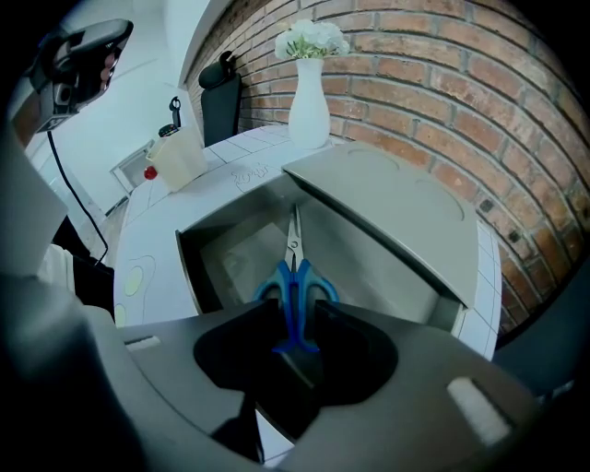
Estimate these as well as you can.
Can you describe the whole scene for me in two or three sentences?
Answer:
A dark gripper reaches over a white, tile-patterned table, with blue-handled scissors between its jaws above an open grey box. A white vase of pale flowers and a cream-coloured container with a red knob stand further back on the table. A brick wall runs along the right side, and a dark device with a cable hanging from it is at the upper left.
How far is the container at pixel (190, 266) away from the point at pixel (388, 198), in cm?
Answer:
In the real scene, the container at pixel (190, 266) and the point at pixel (388, 198) are separated by 20.3 cm, point to point.
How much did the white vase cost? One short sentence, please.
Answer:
The photo can't tell me what the vase cost.
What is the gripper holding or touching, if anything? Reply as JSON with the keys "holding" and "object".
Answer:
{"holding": true, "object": "scissors with blue handles"}
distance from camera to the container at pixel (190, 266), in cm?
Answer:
Looking through the camera, the container at pixel (190, 266) is about 10.8 cm away.
